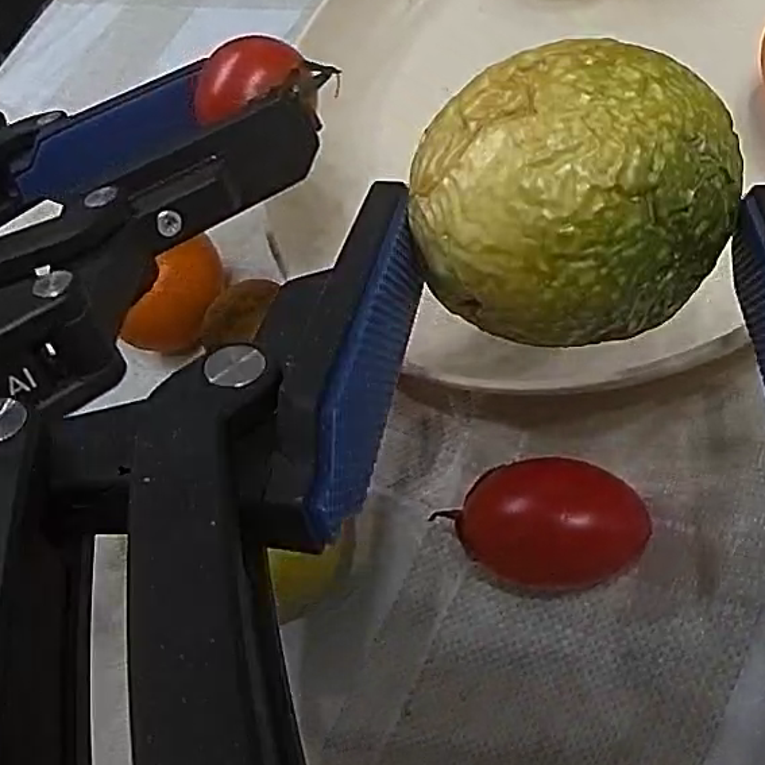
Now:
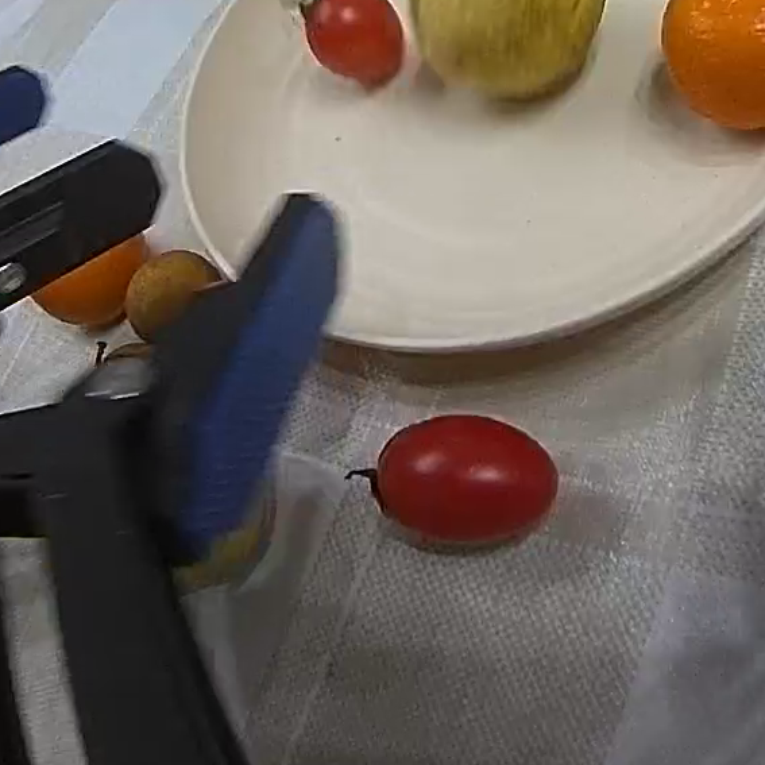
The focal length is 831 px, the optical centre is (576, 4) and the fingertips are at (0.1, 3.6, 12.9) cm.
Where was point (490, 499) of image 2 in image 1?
[580, 544]
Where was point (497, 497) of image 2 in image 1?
[587, 541]
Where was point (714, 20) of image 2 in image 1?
out of view
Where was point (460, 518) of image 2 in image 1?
[548, 562]
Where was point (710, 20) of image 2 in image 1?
out of view
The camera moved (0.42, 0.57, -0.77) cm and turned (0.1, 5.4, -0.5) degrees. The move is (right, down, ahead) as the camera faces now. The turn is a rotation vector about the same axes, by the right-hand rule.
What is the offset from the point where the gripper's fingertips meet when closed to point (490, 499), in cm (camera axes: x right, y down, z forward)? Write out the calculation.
Match in image 1: (580, 544)
Lens distortion: too large to triangulate
Depth by eye ≈ 13.1 cm
Right of the camera ≈ -1.6 cm
Down from the camera ≈ 9.0 cm
Offset = (right, down, depth) - fingertips = (-1.6, 9.0, 13.1) - (0.1, 3.6, 12.9) = (-1.7, 5.4, 0.2) cm
Would the fingertips close on that exact spot? no
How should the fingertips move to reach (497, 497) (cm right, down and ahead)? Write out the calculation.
Match in image 1: (587, 541)
Lens distortion: too large to triangulate
Depth by eye ≈ 13.1 cm
Right of the camera ≈ -1.4 cm
Down from the camera ≈ 8.9 cm
Offset = (right, down, depth) - fingertips = (-1.4, 8.9, 13.1) - (0.1, 3.6, 12.9) = (-1.5, 5.3, 0.2) cm
Would the fingertips close on that exact spot? no
